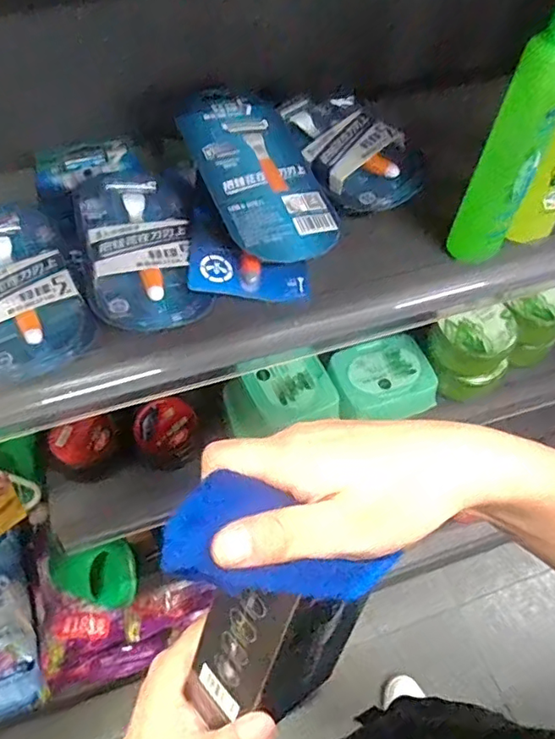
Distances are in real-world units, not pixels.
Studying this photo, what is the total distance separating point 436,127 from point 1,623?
47.24 inches

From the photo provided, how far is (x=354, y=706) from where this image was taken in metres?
1.209

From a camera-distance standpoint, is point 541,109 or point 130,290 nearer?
point 541,109

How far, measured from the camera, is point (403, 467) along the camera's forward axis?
24.5 centimetres

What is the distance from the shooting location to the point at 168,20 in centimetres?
54.4

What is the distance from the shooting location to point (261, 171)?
45.1 centimetres

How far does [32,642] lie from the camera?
43.77 inches

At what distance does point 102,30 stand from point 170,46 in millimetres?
67

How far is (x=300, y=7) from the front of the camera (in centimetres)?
56.4

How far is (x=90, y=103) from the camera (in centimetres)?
56.8

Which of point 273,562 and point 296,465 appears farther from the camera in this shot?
point 296,465

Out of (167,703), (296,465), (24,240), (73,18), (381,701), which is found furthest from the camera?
(381,701)

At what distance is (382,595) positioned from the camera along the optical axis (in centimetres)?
131.9

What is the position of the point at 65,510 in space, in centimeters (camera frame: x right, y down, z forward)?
(-24.4, 16.2, 62.4)

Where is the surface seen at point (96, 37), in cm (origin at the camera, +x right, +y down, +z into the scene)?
(-17.8, -32.7, 53.4)

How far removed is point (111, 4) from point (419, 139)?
35.1 cm

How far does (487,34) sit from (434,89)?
70mm

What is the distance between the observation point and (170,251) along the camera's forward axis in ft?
1.413

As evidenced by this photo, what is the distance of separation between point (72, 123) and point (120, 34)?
0.101m

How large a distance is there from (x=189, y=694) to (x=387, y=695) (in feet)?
3.724

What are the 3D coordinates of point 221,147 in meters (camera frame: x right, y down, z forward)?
(-0.047, -0.185, 0.452)

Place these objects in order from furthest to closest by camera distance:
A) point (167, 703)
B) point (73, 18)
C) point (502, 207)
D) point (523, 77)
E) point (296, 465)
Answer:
1. point (73, 18)
2. point (502, 207)
3. point (523, 77)
4. point (167, 703)
5. point (296, 465)

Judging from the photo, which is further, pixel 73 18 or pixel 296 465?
pixel 73 18
